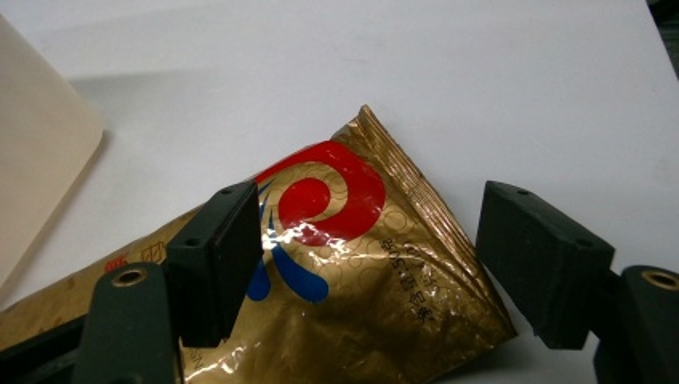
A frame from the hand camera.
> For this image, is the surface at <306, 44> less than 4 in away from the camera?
Nope
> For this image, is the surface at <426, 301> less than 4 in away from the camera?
Yep
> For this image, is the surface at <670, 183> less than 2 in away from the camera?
Nope
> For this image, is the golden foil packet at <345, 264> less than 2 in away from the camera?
Nope
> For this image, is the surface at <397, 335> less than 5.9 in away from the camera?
Yep
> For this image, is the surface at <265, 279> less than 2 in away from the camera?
Nope
